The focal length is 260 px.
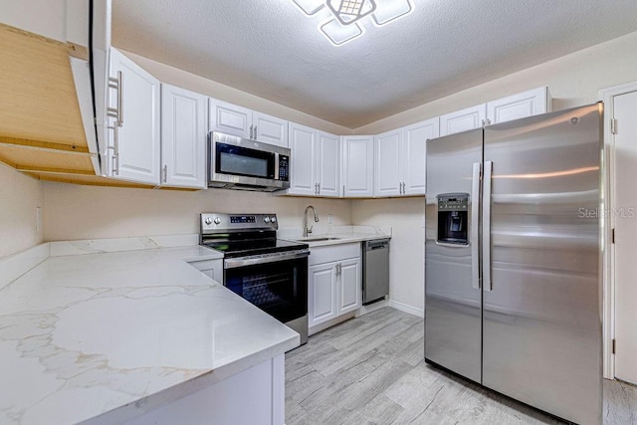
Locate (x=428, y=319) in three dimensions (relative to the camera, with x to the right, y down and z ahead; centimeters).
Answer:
(86, 84, 203)

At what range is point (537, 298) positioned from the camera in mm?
1522

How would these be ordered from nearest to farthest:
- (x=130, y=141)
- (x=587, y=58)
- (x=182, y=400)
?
1. (x=182, y=400)
2. (x=130, y=141)
3. (x=587, y=58)

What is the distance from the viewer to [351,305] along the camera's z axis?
2.87 meters

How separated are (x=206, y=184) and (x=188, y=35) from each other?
108 centimetres

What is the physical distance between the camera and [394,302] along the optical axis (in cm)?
328

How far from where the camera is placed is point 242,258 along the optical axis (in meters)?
1.96

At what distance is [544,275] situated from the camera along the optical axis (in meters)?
1.50

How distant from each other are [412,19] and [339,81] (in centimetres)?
89

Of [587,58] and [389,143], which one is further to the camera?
[389,143]

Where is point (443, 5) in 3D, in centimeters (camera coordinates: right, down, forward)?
(75, -125, 157)

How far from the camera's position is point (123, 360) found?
1.66ft

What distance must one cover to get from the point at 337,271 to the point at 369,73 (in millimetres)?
1922

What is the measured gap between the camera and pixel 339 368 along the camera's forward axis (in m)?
2.02

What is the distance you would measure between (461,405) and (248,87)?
3.12 metres

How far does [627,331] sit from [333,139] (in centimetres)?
293

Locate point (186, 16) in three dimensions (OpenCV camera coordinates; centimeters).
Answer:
(-86, -127, 169)

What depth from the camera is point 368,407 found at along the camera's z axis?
163cm

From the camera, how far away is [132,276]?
1.19 metres

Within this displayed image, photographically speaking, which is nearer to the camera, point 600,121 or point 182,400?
point 182,400

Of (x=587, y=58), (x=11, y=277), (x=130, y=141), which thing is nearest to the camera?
(x=11, y=277)

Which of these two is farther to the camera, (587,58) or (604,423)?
(587,58)

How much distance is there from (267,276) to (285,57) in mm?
1786
